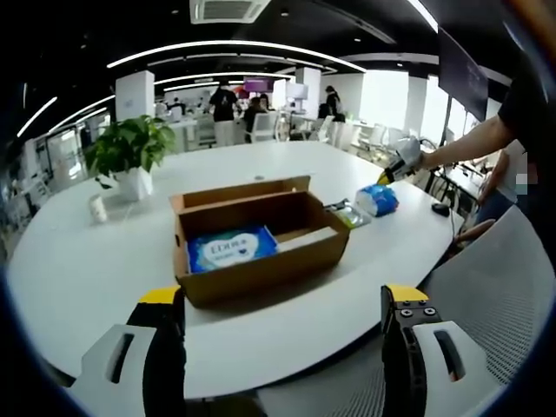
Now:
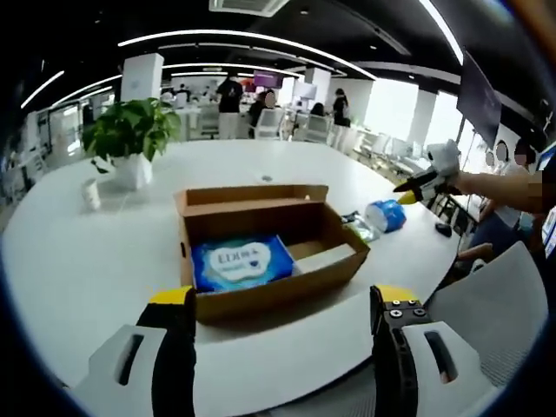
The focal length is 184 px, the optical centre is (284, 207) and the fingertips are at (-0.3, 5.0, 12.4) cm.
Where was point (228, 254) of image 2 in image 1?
[219, 246]
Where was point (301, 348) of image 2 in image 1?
[290, 327]
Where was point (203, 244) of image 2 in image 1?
[198, 238]
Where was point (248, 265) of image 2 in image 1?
[237, 253]
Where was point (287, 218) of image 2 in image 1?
[274, 209]
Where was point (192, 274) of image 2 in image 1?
[187, 263]
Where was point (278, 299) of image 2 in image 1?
[264, 278]
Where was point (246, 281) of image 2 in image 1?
[234, 265]
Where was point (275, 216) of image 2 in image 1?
[262, 208]
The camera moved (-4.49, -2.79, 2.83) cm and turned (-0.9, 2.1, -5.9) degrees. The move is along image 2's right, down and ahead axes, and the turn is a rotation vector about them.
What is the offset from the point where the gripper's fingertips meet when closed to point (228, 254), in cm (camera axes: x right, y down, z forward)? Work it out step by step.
Same point in image 1: (219, 246)
Lens distortion: small
Corrected for the turn = (219, 246) rotated by (0.9, -2.1, 5.9) degrees = (208, 236)
Parallax in x = 208 - 228 = -20 px
Pixels from centre = 208 - 284 = -76 px
Depth = (focal length × move right - pixels from centre × move ahead) / parallax = (184 × (-4.49) - (-76) × 2.83) / (-20) = (-826.16 - (-215.08)) / (-20) = -611.08 / (-20) = 30.6 cm
Right of the camera ≈ -9.8 cm
Down from the camera ≈ 8.3 cm
From the fingertips = (right, down, depth) - fingertips = (-9.8, 8.3, 30.6) - (-0.3, 5.0, 12.4) = (-9.5, 3.3, 18.2) cm
Would the fingertips close on that exact spot? no
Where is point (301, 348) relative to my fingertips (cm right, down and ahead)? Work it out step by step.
Same point in image 1: (290, 327)
Lens distortion: too large to triangulate
Estimated depth ≈ 20.9 cm
Right of the camera ≈ 2.6 cm
Down from the camera ≈ 20.5 cm
From the fingertips = (right, down, depth) - fingertips = (2.6, 20.5, 20.9) - (-0.3, 5.0, 12.4) = (2.9, 15.5, 8.5) cm
Would the fingertips close on that exact spot? no
